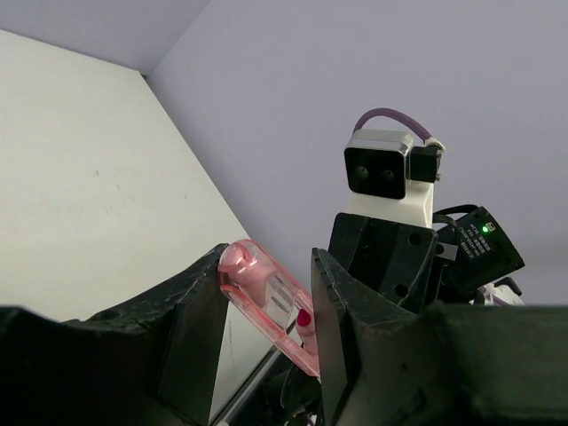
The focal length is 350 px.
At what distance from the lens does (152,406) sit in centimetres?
7.0

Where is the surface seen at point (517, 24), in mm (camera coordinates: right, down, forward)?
(395, -324, 582)

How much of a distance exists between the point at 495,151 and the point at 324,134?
1.064ft

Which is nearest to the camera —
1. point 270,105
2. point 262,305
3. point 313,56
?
point 262,305

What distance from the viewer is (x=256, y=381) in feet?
1.78

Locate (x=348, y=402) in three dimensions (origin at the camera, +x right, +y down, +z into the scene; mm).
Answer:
(13, 39, 72)

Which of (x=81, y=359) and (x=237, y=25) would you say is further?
(x=237, y=25)

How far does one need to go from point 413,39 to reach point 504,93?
0.19 m

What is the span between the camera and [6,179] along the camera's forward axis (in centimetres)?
43.0

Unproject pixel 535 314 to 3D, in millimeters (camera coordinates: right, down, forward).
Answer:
(25, 10, 34)

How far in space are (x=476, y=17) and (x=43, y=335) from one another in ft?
2.51

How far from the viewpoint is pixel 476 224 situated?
27.5 cm

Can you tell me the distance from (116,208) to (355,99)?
494 mm

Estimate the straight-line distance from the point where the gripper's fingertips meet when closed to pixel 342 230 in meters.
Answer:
0.09

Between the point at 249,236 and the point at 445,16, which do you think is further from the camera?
the point at 249,236

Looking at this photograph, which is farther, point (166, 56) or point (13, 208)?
point (166, 56)

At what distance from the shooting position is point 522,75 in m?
0.59

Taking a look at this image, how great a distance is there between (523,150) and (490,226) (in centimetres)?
44.1

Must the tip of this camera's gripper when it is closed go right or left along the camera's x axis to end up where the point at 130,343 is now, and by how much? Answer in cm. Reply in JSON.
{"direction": "left", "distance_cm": 1.8}

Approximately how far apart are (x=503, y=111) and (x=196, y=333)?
2.276 ft

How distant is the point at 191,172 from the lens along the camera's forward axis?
768mm

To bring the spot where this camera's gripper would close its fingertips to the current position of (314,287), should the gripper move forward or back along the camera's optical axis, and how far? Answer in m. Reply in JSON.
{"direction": "back", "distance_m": 0.018}

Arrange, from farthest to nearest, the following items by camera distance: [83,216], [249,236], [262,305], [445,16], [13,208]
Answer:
[249,236], [445,16], [83,216], [13,208], [262,305]

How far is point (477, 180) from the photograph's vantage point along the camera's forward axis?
0.64 metres

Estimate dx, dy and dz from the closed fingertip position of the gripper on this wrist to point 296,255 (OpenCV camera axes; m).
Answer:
(0.036, 0.073, 0.659)

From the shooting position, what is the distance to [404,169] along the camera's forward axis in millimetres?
222

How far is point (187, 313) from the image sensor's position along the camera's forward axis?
8.5 cm
